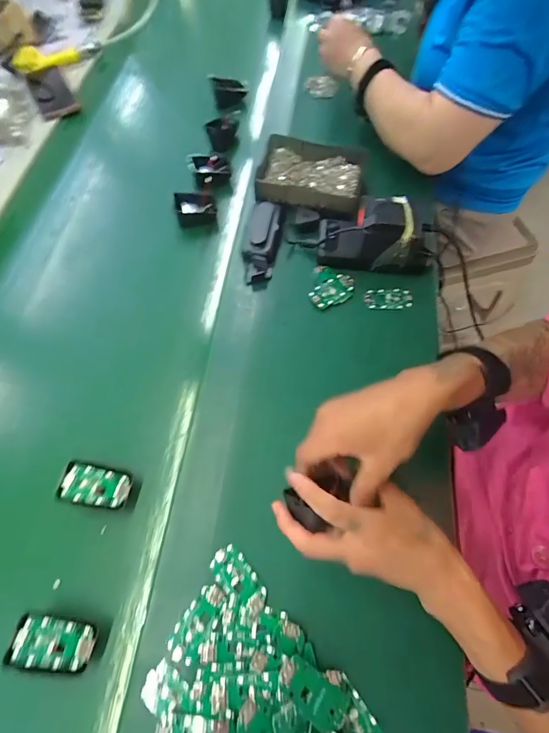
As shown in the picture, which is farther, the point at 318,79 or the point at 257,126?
the point at 257,126

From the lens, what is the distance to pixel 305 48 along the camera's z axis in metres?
0.852

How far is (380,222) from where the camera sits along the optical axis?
0.461m

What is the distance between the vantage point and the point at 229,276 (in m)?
0.539

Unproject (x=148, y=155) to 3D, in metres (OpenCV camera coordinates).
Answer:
(-0.352, -0.586, 1.016)

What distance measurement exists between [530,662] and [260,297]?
0.458m

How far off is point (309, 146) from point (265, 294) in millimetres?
271

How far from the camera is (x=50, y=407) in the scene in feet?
2.009

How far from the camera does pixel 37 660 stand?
0.318 metres

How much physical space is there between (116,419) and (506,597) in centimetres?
61.4

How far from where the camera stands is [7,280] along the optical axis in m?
0.563

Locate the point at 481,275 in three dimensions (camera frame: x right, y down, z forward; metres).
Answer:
(0.489, -0.215, 0.861)

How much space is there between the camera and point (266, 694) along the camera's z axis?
1.017 feet

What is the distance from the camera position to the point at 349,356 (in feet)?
1.653

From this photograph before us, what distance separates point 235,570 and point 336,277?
15.00 inches

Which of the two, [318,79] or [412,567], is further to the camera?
[318,79]

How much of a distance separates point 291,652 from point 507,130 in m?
0.766

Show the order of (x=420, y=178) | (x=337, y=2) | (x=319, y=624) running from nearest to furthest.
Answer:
(x=319, y=624) < (x=420, y=178) < (x=337, y=2)

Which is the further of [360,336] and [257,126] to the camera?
[257,126]

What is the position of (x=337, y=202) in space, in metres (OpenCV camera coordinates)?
(0.095, -0.248, 0.552)

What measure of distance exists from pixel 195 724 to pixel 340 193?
64.4 centimetres

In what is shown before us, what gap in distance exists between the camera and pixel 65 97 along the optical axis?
84.0cm

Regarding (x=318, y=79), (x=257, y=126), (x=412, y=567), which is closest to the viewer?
(x=412, y=567)
